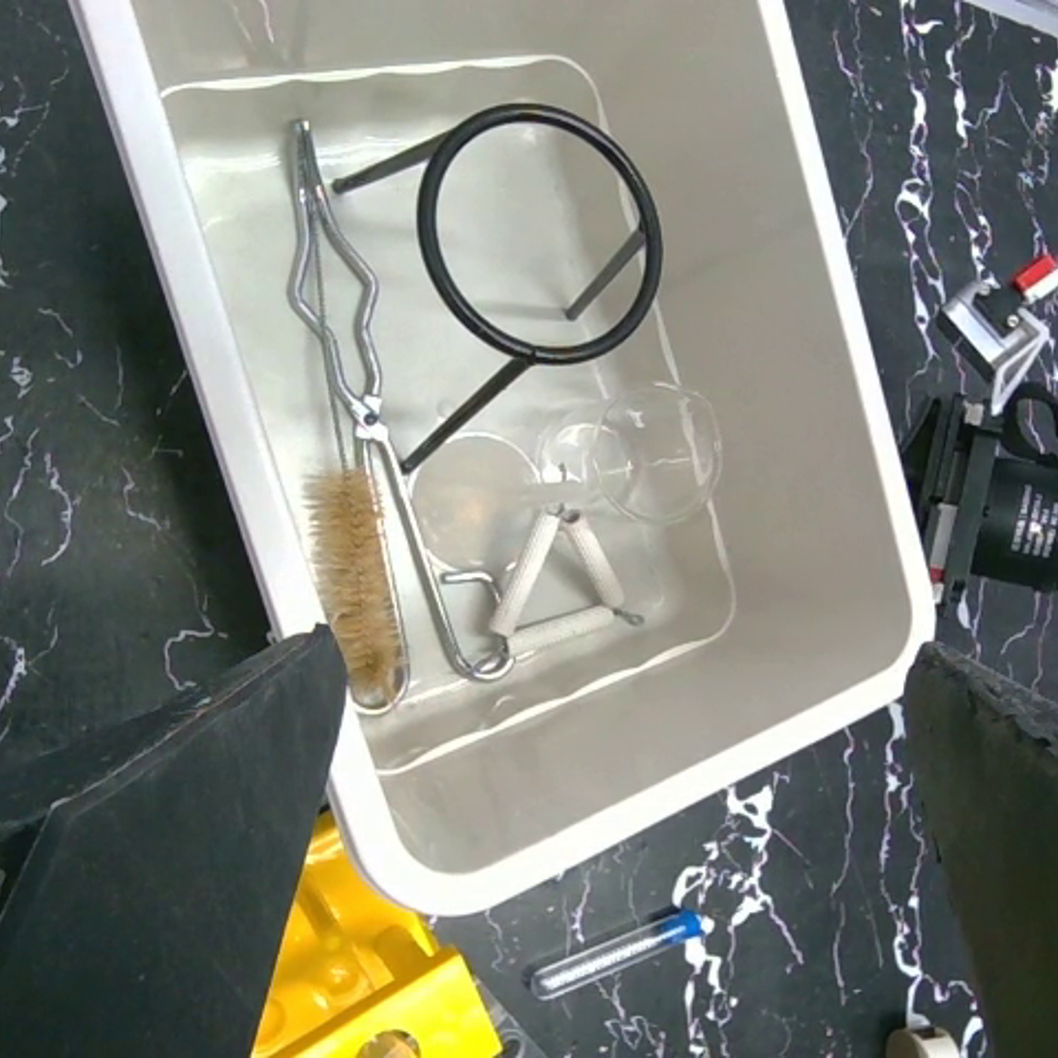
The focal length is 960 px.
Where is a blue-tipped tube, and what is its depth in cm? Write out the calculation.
Location: (671, 931)
Opposite edges: (531, 990), (700, 918)
Size in pixels = √((700 - 531)² + (990 - 918)²) = 184 px
Actual size ≈ 8.4 cm
Distance = focal length · actual size / size in pixels = 960 · 8.4 / 184 = 43.8 cm
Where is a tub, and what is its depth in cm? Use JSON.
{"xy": [508, 772], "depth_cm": 33.0}
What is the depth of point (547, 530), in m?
0.40
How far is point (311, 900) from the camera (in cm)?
36.3
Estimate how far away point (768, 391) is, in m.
0.37
